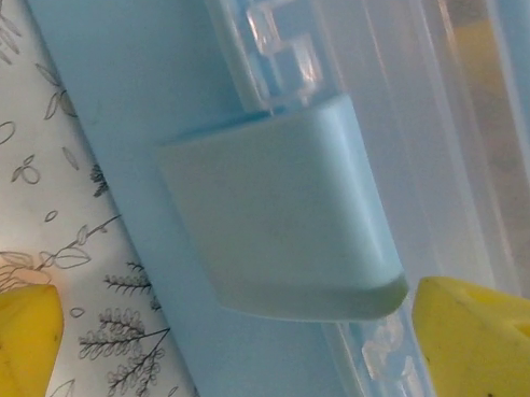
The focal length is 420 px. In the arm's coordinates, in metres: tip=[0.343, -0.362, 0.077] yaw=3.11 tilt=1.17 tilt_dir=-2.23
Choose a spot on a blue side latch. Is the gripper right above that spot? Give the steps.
Blue side latch: at (281, 212)
Going straight down, the gripper lands at: (85, 306)
Gap right in the image ≈ 0.005 m
Gap up in the image ≈ 0.019 m
Image right, in the arm's axes = (cos(yaw), sin(yaw)) = (cos(3.11), sin(3.11)) = (-1.000, 0.032)
Image up, in the arm's axes = (-sin(yaw), cos(yaw)) = (-0.032, -1.000)
Move = gap right · image right + gap up · image up = 0.005 · (-1.000, 0.032) + 0.019 · (-0.032, -1.000) = (-0.006, -0.019) m
Target = tip + move = (0.343, -0.362) + (-0.006, -0.019) = (0.337, -0.381) m
Length of the move = √((-0.006)² + (-0.019)²) = 0.01992 m
Lined up (within 0.02 m)? 0.01992 < 0.02, so yes
